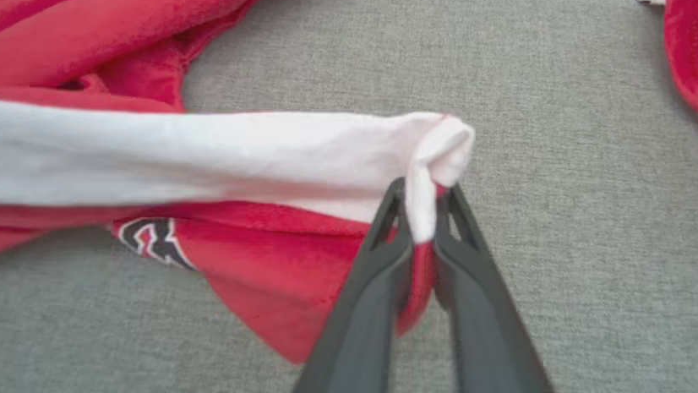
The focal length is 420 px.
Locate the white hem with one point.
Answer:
(433, 148)

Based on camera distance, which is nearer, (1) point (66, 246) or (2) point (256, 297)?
(2) point (256, 297)

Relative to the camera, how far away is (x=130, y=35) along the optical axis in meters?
0.169

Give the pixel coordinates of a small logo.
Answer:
(151, 237)

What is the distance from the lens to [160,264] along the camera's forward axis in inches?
6.39

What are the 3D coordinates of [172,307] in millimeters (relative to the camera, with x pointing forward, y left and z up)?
(156, 59, -37)

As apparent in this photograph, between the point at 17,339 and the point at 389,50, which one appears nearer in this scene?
the point at 17,339

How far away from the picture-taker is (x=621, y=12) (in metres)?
0.193

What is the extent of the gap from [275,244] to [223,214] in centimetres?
1.9

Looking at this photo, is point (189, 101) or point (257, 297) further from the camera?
point (189, 101)

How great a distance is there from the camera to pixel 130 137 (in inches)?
4.86

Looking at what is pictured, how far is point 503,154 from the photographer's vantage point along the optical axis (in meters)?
0.164

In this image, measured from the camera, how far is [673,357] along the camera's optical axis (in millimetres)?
129

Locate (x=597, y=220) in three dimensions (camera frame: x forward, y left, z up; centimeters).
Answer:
(14.9, -9.4, -1.0)

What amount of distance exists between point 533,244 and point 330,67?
0.384ft

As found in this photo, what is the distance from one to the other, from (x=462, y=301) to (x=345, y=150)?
56mm

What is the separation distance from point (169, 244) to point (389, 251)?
3.76 inches

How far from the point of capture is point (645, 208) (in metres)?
0.149

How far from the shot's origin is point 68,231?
0.172 meters
